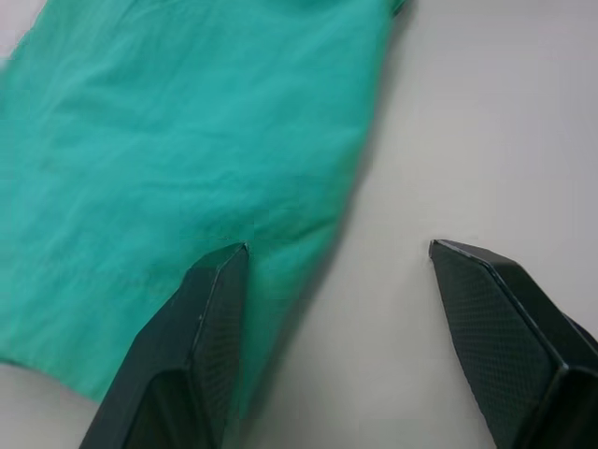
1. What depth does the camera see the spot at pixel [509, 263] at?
0.073 metres
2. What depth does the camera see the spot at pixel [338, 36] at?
0.113 metres
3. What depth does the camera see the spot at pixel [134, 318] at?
0.097 metres
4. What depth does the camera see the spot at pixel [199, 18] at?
0.136 metres
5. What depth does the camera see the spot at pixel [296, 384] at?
0.099 metres
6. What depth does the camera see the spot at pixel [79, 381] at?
0.094 metres
